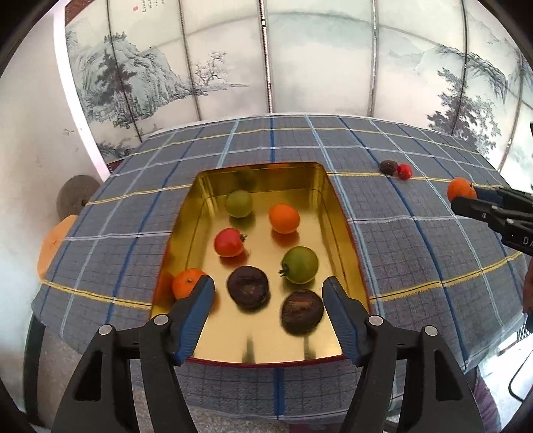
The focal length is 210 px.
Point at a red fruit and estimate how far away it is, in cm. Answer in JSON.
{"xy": [228, 241], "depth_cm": 21.3}
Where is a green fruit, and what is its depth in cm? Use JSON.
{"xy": [300, 260], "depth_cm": 18.4}
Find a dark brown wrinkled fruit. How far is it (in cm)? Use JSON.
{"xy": [302, 310], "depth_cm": 15.7}
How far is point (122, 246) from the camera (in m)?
0.252
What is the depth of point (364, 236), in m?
0.234
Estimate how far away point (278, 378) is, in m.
0.140
